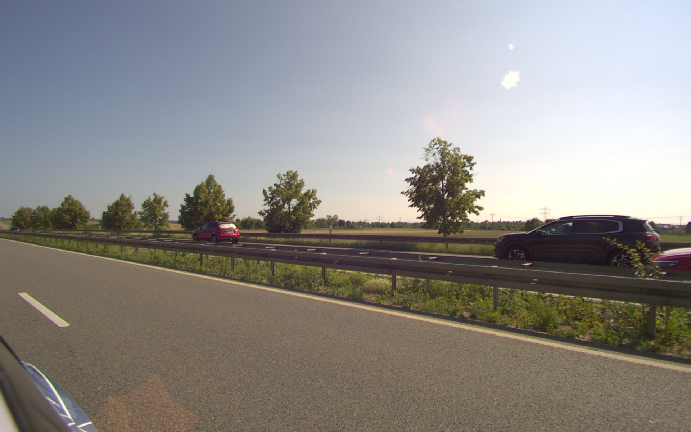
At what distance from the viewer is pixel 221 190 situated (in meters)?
41.8

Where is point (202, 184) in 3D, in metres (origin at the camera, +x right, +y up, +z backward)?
(-15.73, 3.40, -40.96)

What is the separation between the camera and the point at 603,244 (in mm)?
10241

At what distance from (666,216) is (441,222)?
12437mm

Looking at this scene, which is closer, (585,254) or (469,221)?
(585,254)

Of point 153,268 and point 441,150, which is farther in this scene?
point 441,150

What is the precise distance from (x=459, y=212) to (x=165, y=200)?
45.6 m

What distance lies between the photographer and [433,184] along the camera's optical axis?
856 inches

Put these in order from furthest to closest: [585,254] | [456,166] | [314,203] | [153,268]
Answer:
[314,203]
[456,166]
[153,268]
[585,254]

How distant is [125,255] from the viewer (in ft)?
56.9

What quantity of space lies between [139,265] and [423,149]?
1708cm

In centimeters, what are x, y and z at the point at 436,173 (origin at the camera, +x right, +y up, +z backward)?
(620, 260, -2306)

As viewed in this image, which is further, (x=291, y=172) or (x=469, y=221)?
(x=291, y=172)

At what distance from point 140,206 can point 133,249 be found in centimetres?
3713

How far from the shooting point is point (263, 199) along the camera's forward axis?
1231 inches

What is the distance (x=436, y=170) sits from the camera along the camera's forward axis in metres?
22.0

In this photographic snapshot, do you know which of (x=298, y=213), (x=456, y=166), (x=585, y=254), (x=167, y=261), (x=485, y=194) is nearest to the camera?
(x=585, y=254)

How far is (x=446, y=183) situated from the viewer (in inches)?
951

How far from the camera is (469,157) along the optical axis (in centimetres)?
2209

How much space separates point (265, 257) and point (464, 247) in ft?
36.7

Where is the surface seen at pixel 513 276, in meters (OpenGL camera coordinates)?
(2.66, -0.92, -5.50)

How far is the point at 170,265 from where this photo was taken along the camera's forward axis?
12405mm

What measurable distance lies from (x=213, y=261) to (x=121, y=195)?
60.0 meters
